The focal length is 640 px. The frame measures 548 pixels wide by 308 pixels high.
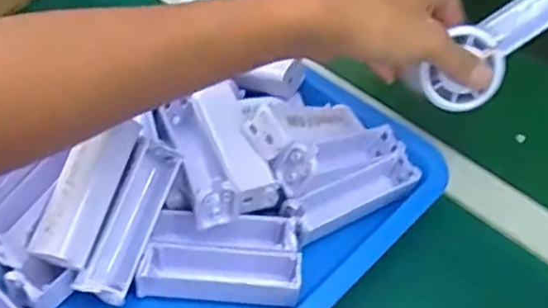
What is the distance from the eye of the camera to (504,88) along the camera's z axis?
1067mm

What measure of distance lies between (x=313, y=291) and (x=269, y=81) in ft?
0.563

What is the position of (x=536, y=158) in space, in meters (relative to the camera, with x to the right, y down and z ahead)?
(0.421, 0.008, 1.055)

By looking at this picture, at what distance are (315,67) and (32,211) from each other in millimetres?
264

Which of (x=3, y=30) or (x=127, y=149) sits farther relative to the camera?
(x=127, y=149)

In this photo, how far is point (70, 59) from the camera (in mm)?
310

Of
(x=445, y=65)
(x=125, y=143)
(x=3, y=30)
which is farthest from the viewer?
(x=445, y=65)

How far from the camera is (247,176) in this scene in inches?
16.83

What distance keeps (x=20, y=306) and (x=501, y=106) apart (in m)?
0.877

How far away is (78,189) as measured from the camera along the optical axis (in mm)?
380

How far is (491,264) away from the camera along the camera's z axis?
429mm

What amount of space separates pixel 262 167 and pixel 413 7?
0.452ft

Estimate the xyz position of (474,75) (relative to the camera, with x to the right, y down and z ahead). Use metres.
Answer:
(0.137, -0.053, 0.452)

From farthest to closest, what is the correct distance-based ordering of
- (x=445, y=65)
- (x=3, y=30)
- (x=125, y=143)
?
(x=445, y=65)
(x=125, y=143)
(x=3, y=30)

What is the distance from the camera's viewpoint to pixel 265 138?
0.432m

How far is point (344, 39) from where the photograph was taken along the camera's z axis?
389 mm

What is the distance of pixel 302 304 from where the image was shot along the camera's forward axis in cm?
38.7

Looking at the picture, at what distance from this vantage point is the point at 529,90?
1.058m

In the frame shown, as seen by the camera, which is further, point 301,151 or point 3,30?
point 301,151

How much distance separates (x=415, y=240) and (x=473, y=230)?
0.129 ft

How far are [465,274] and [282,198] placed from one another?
132 millimetres

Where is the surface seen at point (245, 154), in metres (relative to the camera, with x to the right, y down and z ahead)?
(-0.019, 0.001, 0.437)

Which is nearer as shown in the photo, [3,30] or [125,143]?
[3,30]
